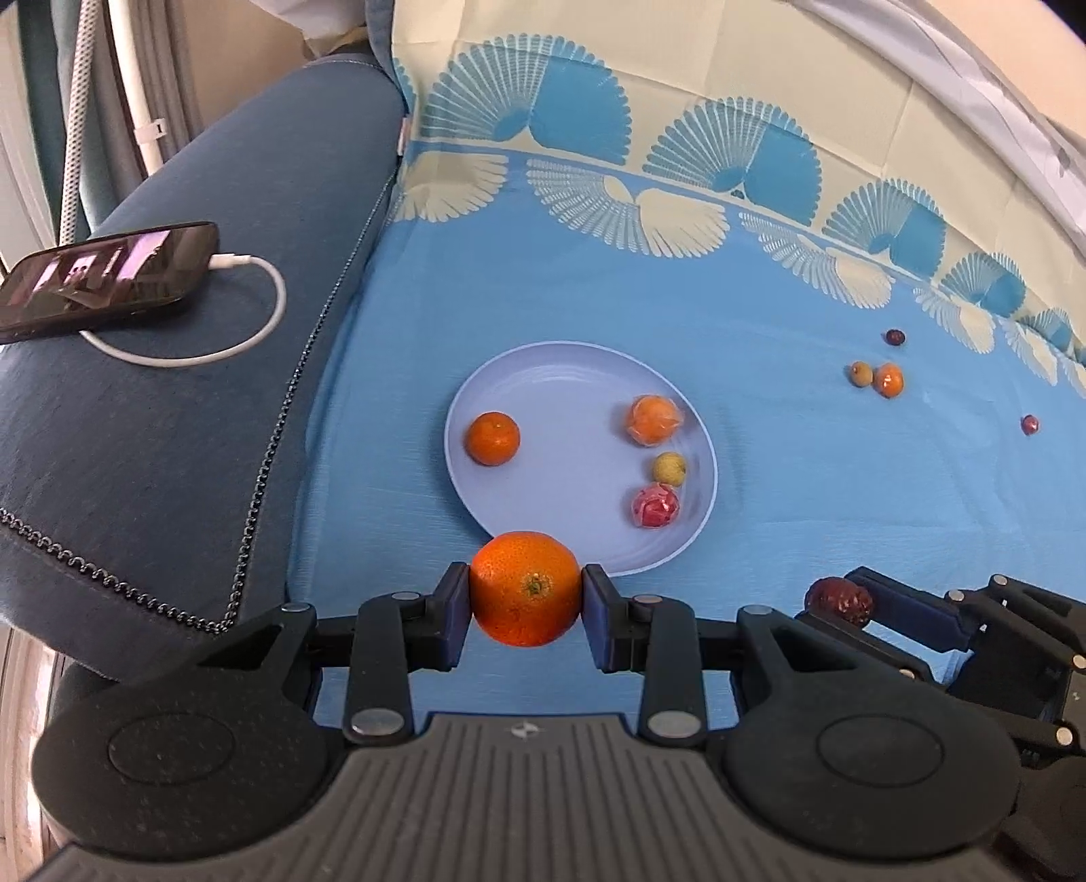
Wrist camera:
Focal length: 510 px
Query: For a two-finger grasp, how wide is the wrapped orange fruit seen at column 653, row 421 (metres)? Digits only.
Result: 0.039
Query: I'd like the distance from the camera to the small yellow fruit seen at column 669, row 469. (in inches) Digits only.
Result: 14.0
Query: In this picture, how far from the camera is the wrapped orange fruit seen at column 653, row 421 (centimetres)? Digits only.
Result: 36.8
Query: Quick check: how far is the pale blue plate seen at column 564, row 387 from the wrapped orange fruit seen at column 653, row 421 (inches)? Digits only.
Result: 3.1
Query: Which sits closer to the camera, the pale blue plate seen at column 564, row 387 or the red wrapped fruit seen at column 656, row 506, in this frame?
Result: red wrapped fruit
